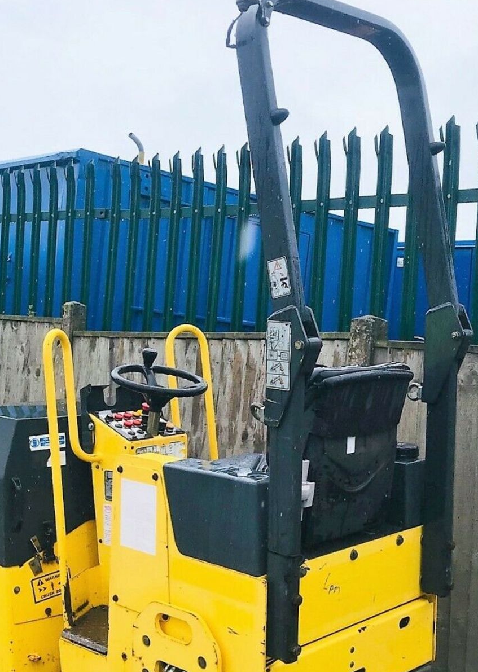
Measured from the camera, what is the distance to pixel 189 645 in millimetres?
2667

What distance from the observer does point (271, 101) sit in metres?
2.58

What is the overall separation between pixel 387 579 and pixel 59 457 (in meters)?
1.32

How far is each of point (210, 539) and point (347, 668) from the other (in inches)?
25.7

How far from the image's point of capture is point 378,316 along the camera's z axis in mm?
4408

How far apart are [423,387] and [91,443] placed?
4.39 ft

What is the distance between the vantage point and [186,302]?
534 cm

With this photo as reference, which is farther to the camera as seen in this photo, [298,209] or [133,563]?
[298,209]

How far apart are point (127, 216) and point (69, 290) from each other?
2.41 feet

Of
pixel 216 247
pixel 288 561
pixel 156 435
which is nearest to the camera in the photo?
pixel 288 561

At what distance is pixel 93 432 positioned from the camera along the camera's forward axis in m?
3.43

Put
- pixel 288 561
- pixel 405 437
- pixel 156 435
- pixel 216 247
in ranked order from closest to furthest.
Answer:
1. pixel 288 561
2. pixel 156 435
3. pixel 405 437
4. pixel 216 247

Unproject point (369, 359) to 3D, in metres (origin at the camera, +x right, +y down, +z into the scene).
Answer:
(0.62, 0.12, 4.18)

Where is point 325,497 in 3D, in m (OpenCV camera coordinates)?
(0.27, 0.50, 2.68)

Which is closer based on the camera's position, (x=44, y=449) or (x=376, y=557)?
(x=376, y=557)

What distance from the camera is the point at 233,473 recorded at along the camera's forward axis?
2690mm

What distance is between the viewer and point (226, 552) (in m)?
2.60

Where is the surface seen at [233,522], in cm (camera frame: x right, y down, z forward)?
(-2, 57, 260)

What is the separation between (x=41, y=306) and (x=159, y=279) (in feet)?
3.85

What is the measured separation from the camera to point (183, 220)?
215 inches

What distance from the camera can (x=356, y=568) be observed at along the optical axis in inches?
110

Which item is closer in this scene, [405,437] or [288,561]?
[288,561]

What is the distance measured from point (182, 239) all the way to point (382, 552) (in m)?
3.03
